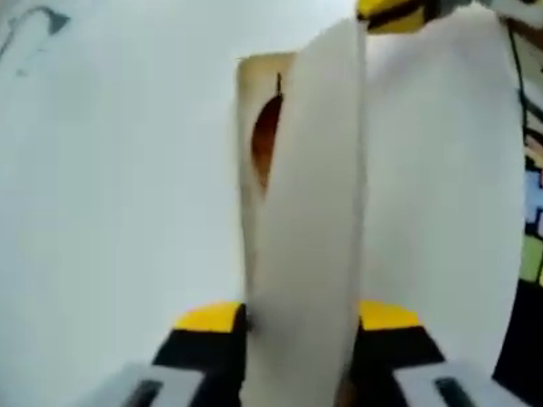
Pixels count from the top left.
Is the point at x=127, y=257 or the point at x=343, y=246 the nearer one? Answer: point at x=343, y=246
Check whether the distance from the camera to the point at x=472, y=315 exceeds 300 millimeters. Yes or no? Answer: no
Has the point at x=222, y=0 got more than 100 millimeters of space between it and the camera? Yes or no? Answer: yes
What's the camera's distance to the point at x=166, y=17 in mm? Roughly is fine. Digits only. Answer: 231
